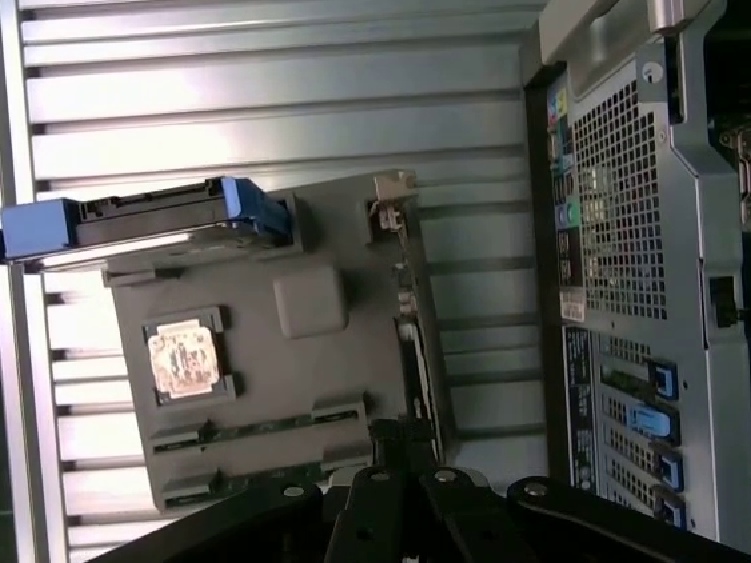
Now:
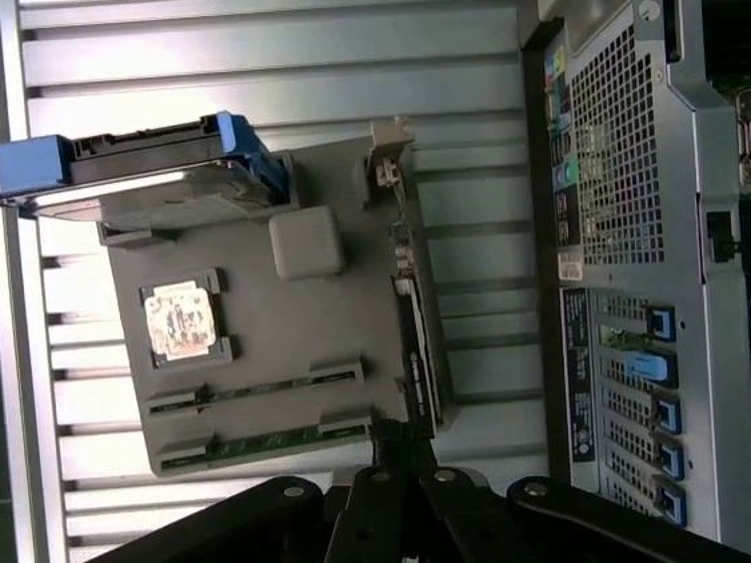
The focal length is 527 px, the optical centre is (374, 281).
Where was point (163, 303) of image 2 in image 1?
[167, 342]
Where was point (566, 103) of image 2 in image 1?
[568, 145]
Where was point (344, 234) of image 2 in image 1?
[347, 274]
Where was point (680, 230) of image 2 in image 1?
[683, 291]
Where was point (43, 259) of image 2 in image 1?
[47, 296]
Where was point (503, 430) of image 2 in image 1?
[505, 465]
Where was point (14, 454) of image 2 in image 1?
[17, 489]
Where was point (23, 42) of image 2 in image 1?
[27, 79]
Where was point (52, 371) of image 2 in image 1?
[56, 407]
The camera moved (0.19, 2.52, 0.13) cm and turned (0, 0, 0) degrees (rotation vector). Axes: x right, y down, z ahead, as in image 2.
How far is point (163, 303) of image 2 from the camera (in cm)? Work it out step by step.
Match in image 1: (167, 342)
Lens distortion: small
With the camera's turn undone = (167, 342) rotated by (0, 0, 0) degrees = (167, 342)
Disparity in y = 342 - 303 = 39 px
Pixels from centre = 342 - 281 = 61 px
Depth = (focal length * move down - pixels from centre * move ahead) / disparity = (527 * 2.52 - 61 * 0.13) / 39 = (1328.04 - 7.93) / 39 = 1320.11 / 39 = 33.8 cm
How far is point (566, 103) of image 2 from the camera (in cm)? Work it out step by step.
Match in image 1: (568, 145)
Lens distortion: small
With the camera's turn undone = (568, 145) rotated by (0, 0, 0) degrees = (568, 145)
Disparity in y = 145 - 103 = 42 px
Pixels from centre = 145 - 281 = -136 px
Depth = (focal length * move down - pixels from centre * move ahead) / disparity = (527 * 2.52 - (-136) * 0.13) / 42 = (1328.04 - (-17.68)) / 42 = 1345.72 / 42 = 32.0 cm
